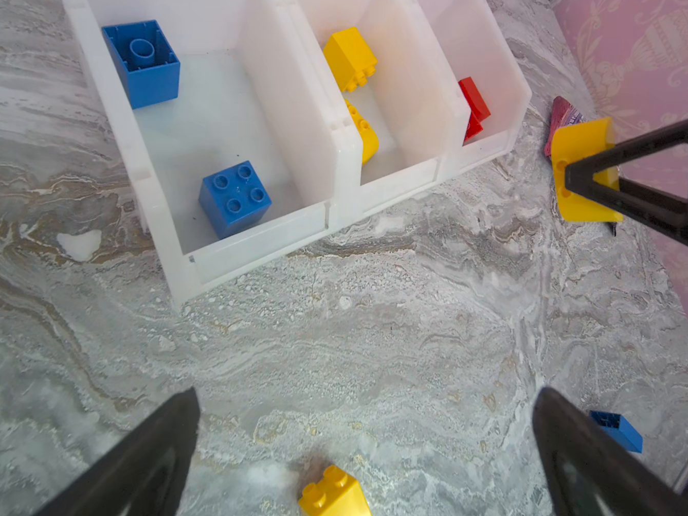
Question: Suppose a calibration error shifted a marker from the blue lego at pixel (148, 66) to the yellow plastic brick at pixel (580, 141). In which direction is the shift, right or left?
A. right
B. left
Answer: A. right

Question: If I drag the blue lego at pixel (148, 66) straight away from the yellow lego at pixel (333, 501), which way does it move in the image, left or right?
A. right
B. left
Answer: B. left

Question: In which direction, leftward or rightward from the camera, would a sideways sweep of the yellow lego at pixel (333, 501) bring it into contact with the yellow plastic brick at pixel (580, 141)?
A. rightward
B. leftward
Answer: A. rightward

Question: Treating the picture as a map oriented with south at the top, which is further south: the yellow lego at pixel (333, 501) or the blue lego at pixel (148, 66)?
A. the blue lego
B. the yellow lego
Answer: A. the blue lego

